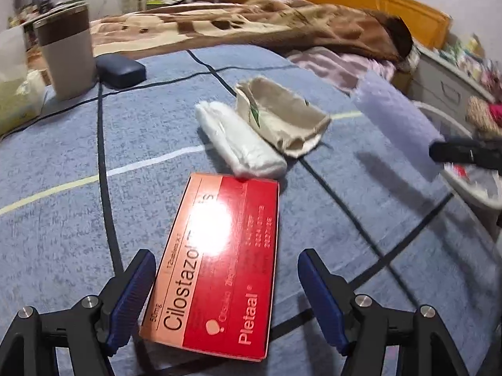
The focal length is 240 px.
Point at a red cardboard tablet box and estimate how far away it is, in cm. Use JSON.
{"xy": [210, 300], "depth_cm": 10.7}
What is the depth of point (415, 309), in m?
0.113
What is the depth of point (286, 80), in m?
0.322
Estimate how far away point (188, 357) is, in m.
0.102
